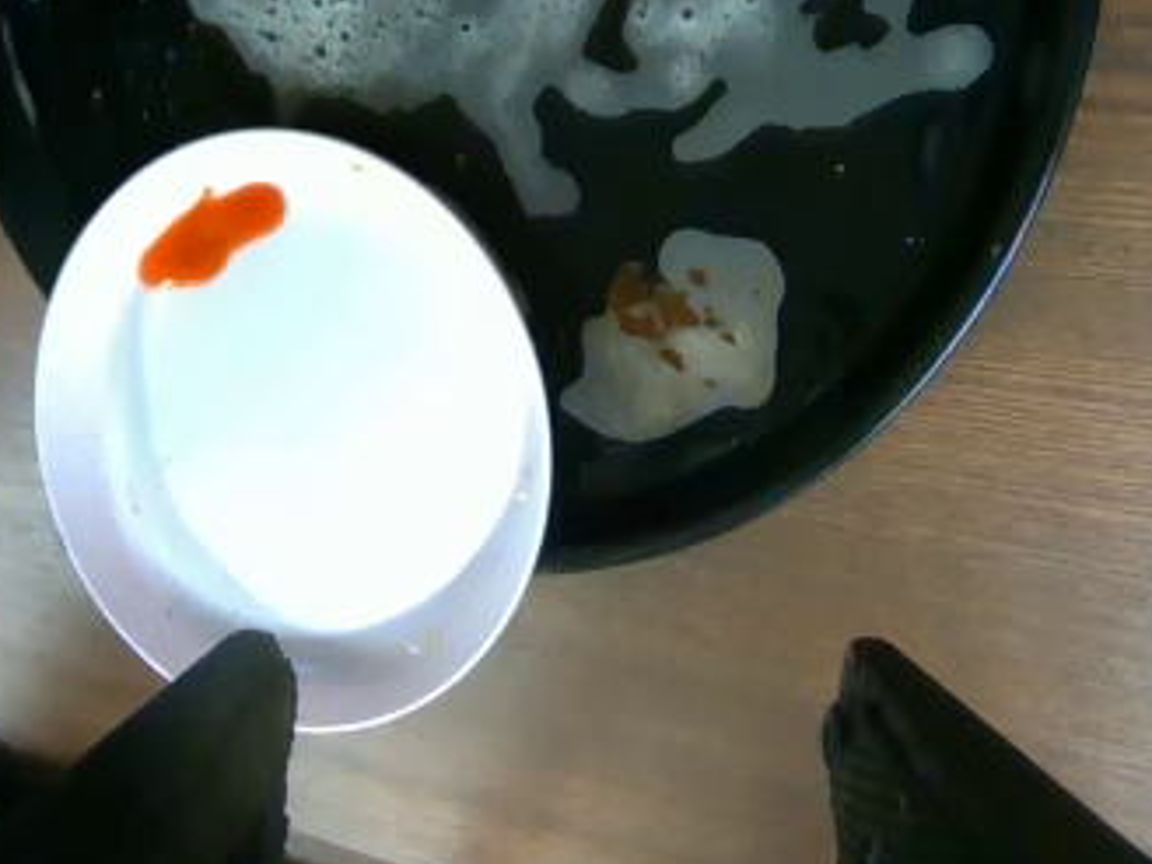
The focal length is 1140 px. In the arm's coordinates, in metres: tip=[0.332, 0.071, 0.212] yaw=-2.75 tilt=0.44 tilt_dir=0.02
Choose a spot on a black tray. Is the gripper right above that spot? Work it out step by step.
Black tray: at (894, 239)
Spot straight below the gripper: (905, 206)
Gap right in the image ≈ -0.003 m
Gap up in the image ≈ -0.009 m
Image right, in the arm's axes = (cos(yaw), sin(yaw)) = (cos(-2.75), sin(-2.75)) = (-0.924, -0.382)
Image up, in the arm's axes = (-sin(yaw), cos(yaw)) = (0.382, -0.924)
Move = gap right · image right + gap up · image up = -0.003 · (-0.924, -0.382) + (-0.009) · (0.382, -0.924) = (-0.001, 0.009) m
New position = tip + move = (0.332, 0.071) + (-0.001, 0.009) = (0.331, 0.080) m
Distance to move = √((-0.001)² + 0.009²) = 0.009 m
Lined up (within 0.02 m)? 0.009 < 0.02, so yes
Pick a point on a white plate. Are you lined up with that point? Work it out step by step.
White plate: at (288, 407)
Spot straight below the gripper: (905, 206)
Gap right in the image ≈ -0.186 m
Gap up in the image ≈ -0.082 m
Image right, in the arm's axes = (cos(yaw), sin(yaw)) = (cos(-2.75), sin(-2.75)) = (-0.924, -0.382)
Image up, in the arm's axes = (-sin(yaw), cos(yaw)) = (0.382, -0.924)
Move = gap right · image right + gap up · image up = -0.186 · (-0.924, -0.382) + (-0.082) · (0.382, -0.924) = (0.141, 0.147) m
New position = tip + move = (0.332, 0.071) + (0.141, 0.147) = (0.473, 0.218) m
Distance to move = √(0.141² + 0.147²) = 0.204 m
Lined up (within 0.02 m)? 0.204 ≥ 0.02, so no
